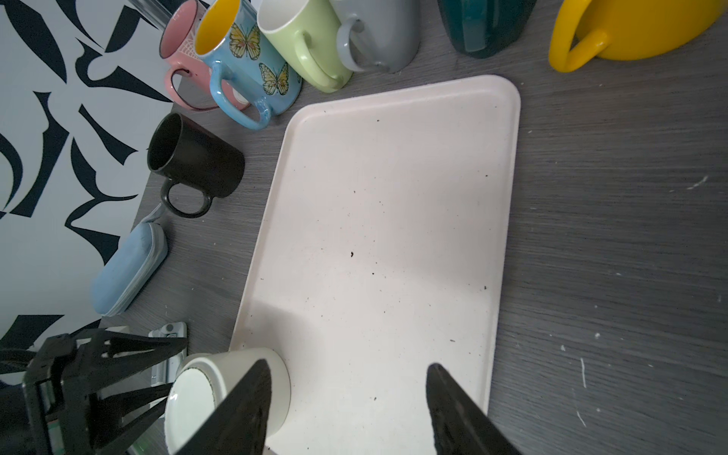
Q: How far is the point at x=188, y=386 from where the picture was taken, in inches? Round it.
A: 9 inches
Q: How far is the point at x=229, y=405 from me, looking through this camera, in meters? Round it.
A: 0.07 meters
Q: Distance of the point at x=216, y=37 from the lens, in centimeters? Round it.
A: 33 centimeters
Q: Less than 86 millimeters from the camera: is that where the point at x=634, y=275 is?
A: no
